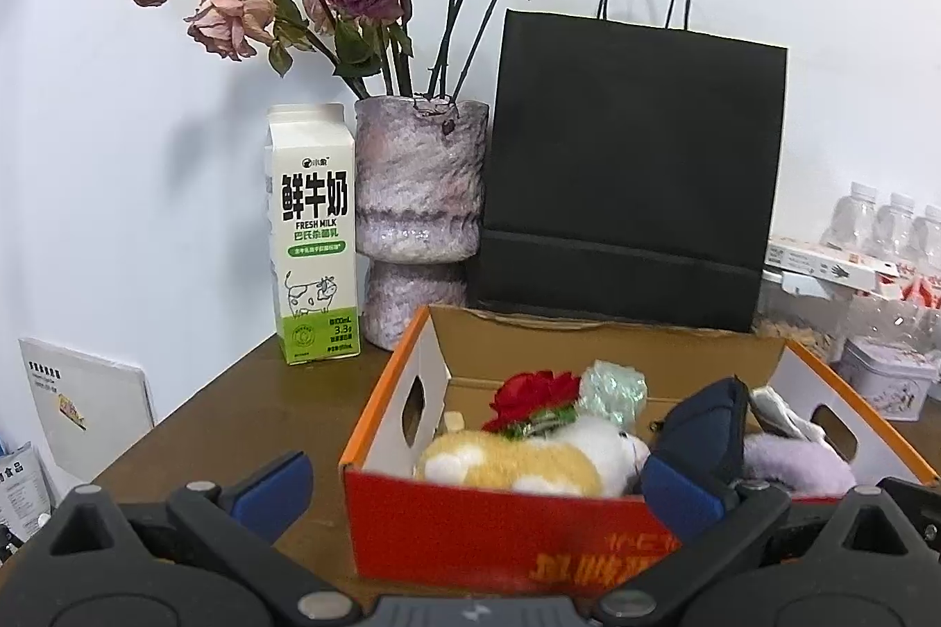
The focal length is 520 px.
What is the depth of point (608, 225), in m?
0.423
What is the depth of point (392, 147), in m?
0.412
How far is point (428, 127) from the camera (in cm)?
40.6
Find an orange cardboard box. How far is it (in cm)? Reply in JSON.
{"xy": [413, 530], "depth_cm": 21.3}
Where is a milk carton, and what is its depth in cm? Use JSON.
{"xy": [309, 166], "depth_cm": 39.9}
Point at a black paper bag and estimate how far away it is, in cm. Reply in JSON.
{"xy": [633, 164], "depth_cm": 40.2}
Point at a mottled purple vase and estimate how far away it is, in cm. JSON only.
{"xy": [420, 151], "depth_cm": 41.1}
